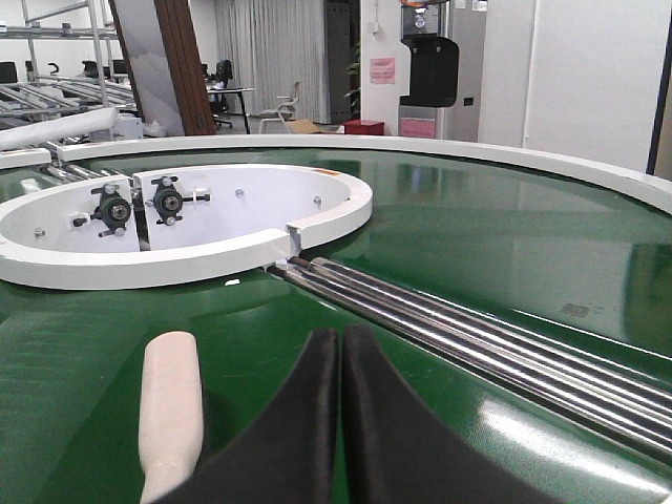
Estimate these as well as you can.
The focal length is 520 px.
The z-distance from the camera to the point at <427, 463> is 0.067 m.
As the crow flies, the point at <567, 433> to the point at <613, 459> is 0.034 m.
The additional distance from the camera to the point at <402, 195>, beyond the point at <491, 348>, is 0.574 m.
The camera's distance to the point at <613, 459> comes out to 0.350 m.
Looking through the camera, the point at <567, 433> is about 0.377 m away.
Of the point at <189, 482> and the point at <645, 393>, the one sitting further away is the point at <645, 393>.
